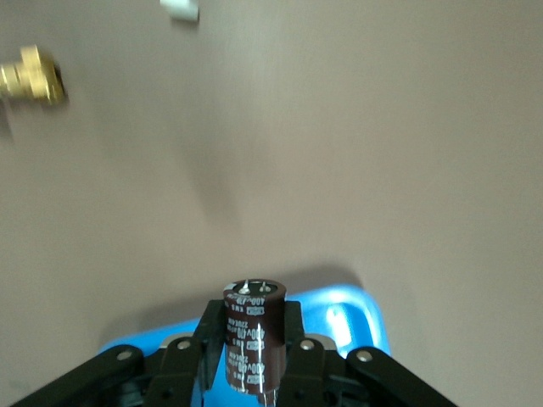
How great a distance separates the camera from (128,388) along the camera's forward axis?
0.105 meters

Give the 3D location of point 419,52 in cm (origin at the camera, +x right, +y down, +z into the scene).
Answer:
(13.2, -14.0, 29.7)

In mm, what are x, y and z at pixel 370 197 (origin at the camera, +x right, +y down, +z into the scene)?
(90, -9, 307)

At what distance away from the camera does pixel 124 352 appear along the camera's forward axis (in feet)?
0.359

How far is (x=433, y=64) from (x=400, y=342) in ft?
0.870

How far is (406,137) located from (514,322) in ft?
0.689

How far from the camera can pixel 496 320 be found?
0.318m

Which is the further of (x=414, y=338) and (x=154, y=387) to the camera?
(x=414, y=338)

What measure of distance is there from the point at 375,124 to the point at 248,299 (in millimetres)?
220

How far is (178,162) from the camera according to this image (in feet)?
0.995

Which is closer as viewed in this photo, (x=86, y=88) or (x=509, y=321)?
(x=86, y=88)

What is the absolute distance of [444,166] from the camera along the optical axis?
12.03 inches

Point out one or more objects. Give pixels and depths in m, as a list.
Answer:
- dark brown cylindrical capacitor [254,335]: 0.149 m

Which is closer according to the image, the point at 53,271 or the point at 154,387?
the point at 154,387

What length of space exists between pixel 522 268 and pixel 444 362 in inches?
4.66

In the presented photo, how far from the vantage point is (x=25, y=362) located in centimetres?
31.8

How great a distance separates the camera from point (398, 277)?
31.4cm

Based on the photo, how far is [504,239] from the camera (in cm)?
31.1
